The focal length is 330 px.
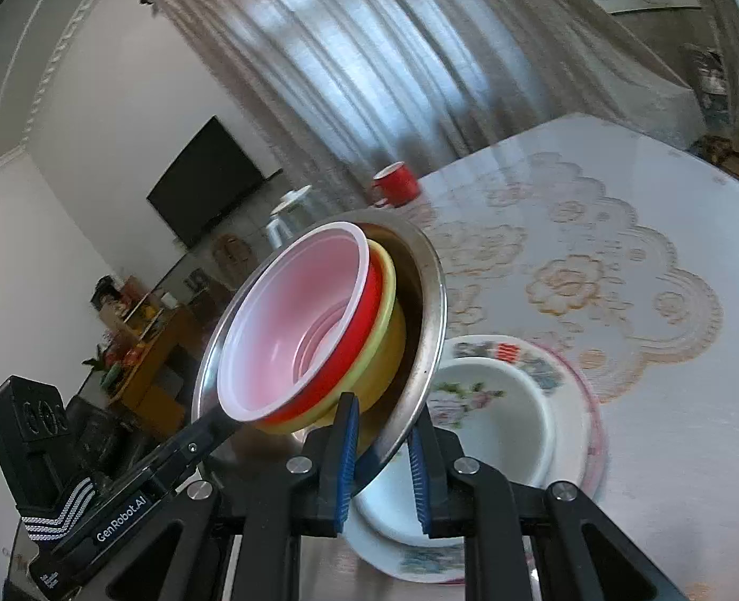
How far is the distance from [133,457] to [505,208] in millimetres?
2801

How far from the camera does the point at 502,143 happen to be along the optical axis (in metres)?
0.714

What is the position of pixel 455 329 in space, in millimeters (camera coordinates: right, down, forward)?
(94, 31, 345)

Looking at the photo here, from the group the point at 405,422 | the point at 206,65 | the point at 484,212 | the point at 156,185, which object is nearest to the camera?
the point at 405,422

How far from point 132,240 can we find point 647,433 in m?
3.446

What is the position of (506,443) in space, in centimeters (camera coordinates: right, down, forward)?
(9.6, 10.0, 19.8)

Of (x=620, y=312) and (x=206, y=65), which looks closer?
(x=620, y=312)

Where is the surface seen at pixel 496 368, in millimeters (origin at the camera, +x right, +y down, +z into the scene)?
(98, 52, 236)

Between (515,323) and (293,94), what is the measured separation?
189.6 centimetres

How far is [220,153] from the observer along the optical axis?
1.910 meters

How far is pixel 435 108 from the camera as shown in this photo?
1.570 metres

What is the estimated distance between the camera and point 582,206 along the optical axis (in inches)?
14.32

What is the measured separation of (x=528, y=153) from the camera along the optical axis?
0.586m

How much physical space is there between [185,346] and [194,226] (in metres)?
1.151

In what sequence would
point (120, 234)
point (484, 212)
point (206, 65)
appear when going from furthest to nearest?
point (120, 234)
point (206, 65)
point (484, 212)

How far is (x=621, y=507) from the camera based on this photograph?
0.126m

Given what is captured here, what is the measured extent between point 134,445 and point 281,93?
2.755 meters

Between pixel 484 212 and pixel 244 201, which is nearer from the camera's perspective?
pixel 484 212

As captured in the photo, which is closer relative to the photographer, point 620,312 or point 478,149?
point 620,312

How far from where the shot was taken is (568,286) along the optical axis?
11.34 inches

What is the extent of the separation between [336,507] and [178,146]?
261.0cm

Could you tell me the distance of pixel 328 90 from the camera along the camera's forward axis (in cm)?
156.9

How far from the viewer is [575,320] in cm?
25.6
